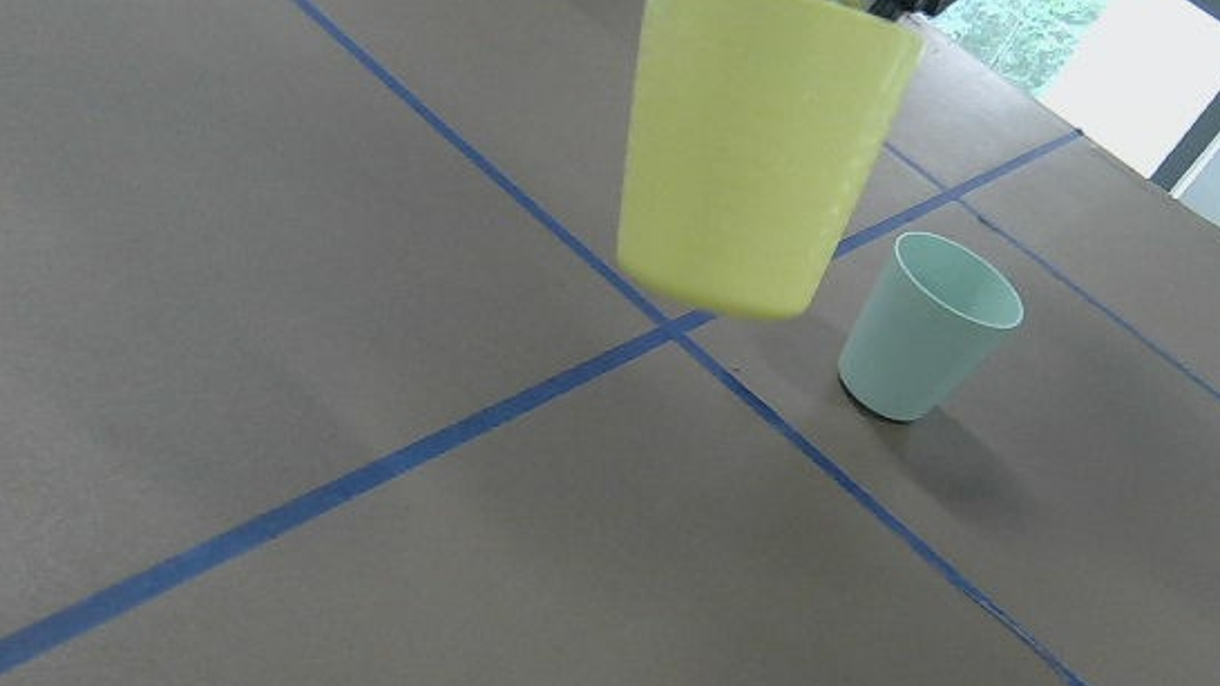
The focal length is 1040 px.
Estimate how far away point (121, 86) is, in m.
0.49
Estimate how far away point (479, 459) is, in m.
0.42
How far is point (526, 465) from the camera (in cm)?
42.9
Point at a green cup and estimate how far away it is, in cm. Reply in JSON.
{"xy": [939, 311], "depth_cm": 51.5}
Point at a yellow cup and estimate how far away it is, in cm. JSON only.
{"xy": [769, 88], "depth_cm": 24.9}
